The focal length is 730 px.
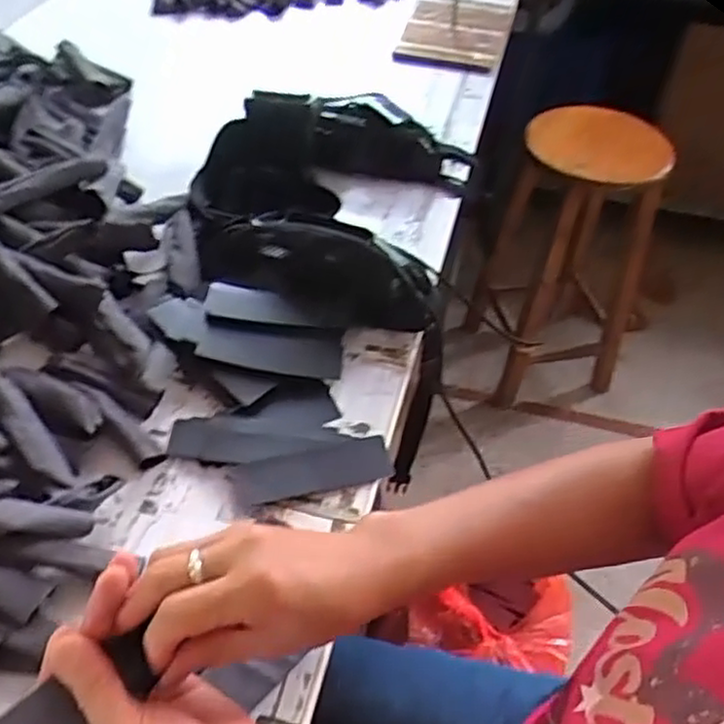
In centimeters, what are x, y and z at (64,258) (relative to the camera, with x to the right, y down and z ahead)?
(-33.3, -11.6, 81.8)

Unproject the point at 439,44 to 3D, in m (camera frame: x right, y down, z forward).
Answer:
(0.137, -0.562, 1.290)

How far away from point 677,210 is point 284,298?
1.518 meters

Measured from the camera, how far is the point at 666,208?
192.9 centimetres

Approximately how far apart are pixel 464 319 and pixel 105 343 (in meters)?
1.266

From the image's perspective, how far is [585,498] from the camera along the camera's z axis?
46.4 centimetres

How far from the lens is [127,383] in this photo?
729 mm

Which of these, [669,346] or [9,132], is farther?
[669,346]

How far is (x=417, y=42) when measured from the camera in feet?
4.262

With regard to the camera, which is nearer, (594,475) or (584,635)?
(594,475)

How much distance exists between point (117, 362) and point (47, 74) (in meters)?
0.650

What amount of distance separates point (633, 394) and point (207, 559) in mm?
1861

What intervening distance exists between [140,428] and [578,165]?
96.8 centimetres

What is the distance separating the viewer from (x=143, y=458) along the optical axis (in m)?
0.681

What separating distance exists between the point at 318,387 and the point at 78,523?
0.269 m

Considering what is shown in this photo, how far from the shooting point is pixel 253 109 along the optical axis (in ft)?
3.224

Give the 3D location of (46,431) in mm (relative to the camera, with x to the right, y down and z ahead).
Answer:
(-292, 64, 675)

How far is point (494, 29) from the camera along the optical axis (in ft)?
4.583

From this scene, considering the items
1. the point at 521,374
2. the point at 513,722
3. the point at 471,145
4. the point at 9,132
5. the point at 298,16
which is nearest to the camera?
the point at 513,722

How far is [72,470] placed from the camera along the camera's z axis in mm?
678

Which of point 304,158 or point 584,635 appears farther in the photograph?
point 584,635

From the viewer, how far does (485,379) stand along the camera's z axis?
1.784 metres

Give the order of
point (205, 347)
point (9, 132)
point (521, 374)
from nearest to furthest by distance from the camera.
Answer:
point (205, 347), point (9, 132), point (521, 374)
